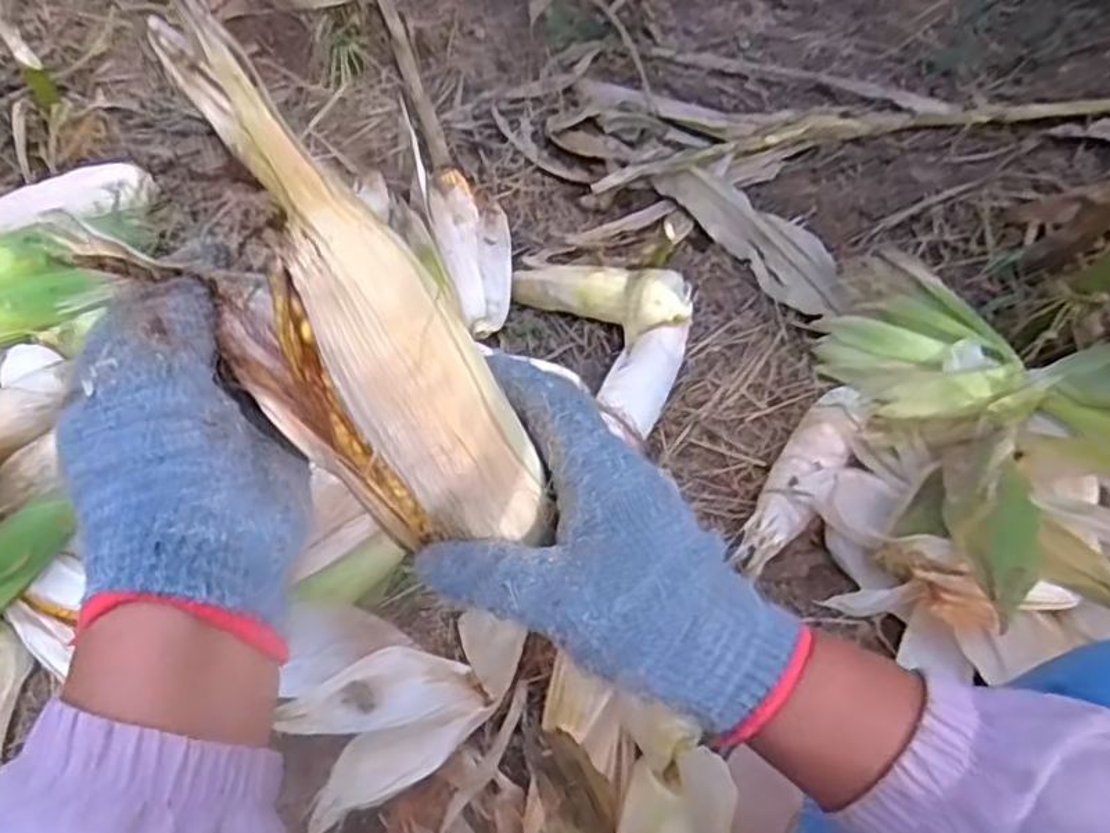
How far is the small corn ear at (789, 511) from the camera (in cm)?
83.0
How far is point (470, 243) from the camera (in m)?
0.932
